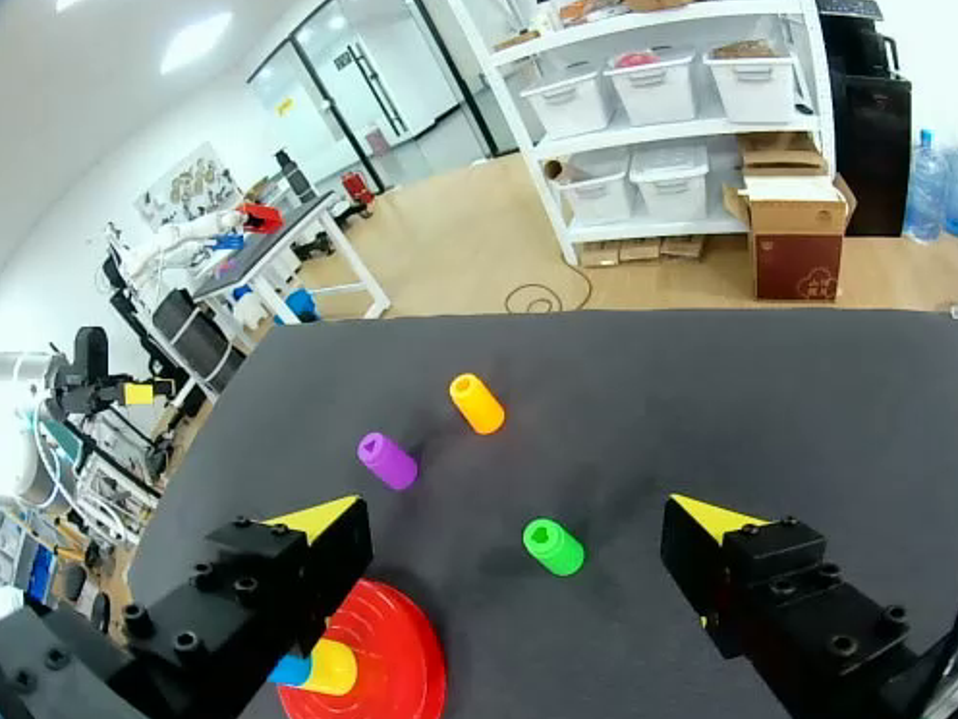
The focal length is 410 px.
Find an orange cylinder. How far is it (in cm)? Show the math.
Position in the image: (478, 402)
Endpoints: (457, 376), (496, 430)
Apparent size = √((496 − 457)² + (430 − 376)²) = 67 px
Real size ≈ 6.0 cm
Distance = focal length × real size ÷ apparent size = 410 × 6.0 ÷ 67 = 36.7 cm
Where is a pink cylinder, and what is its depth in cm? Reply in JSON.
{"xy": [394, 468], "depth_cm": 35.3}
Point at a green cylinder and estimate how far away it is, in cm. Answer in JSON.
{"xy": [545, 538], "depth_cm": 24.6}
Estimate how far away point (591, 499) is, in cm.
29.4
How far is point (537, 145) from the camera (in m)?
1.453
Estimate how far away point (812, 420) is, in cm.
25.9
